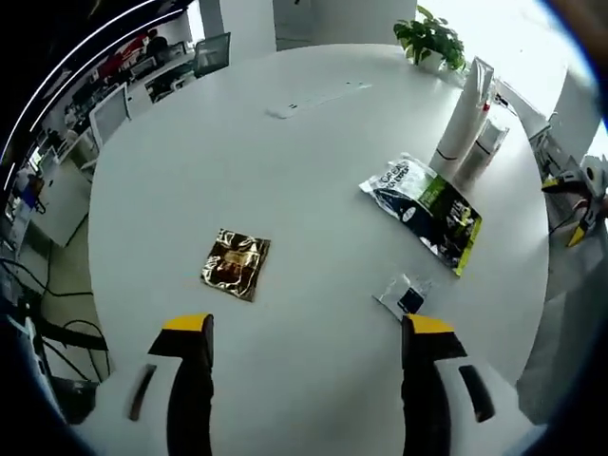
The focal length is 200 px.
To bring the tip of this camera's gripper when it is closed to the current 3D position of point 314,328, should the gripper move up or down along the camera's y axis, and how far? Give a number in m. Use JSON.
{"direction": "down", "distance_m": 0.037}

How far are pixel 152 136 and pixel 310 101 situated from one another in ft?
1.26

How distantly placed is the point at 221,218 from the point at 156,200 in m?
0.13

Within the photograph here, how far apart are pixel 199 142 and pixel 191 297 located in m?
0.27

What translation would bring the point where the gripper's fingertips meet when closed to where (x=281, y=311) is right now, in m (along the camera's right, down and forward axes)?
(-0.021, 0.024, 0.043)

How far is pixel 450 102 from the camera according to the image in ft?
1.34

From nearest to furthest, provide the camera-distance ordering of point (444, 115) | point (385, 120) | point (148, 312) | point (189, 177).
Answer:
point (148, 312) < point (189, 177) < point (385, 120) < point (444, 115)

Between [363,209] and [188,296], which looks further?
[363,209]

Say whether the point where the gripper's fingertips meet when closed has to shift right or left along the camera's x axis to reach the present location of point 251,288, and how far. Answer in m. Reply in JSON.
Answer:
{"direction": "left", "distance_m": 0.051}

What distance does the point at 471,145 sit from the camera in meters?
0.18

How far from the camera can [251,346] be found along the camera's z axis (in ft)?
0.49

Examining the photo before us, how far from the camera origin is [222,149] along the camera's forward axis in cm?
27.9

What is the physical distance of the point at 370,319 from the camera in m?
0.16

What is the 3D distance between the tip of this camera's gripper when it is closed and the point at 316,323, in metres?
0.05

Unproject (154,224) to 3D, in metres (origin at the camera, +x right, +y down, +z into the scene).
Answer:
(-0.211, -0.004, 0.216)

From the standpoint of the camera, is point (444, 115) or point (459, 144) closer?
point (459, 144)

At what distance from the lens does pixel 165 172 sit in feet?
0.87

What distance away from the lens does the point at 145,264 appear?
0.19 metres

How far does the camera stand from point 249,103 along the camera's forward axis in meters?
0.36

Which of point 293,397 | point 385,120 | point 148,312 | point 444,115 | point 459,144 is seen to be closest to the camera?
point 293,397

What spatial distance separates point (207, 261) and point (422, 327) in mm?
197

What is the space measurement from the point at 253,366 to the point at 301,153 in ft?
0.85

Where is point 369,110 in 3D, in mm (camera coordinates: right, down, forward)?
(118, -226, 329)

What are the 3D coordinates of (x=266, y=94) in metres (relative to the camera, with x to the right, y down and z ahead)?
(-0.094, -0.302, 0.377)

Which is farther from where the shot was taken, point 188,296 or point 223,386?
point 188,296

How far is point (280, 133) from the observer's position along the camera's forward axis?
29.0 cm

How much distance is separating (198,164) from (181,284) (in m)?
0.18
